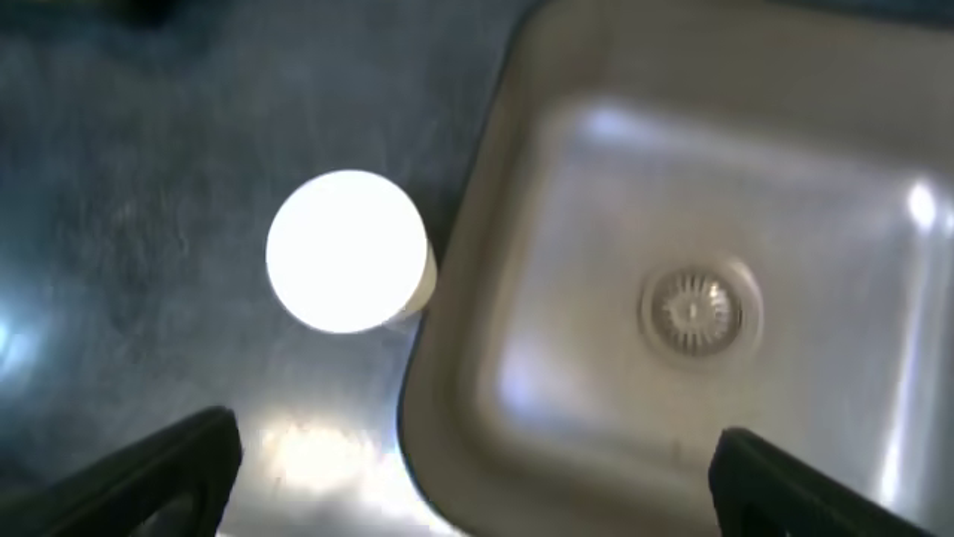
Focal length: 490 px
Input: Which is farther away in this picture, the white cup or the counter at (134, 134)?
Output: Checking the white cup against the counter, the farther from the camera turns out to be the counter.
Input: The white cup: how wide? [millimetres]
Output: In reality, the white cup is 72 mm wide.
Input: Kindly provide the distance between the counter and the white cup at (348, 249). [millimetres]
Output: The vector from the counter to the white cup has a length of 233 mm.
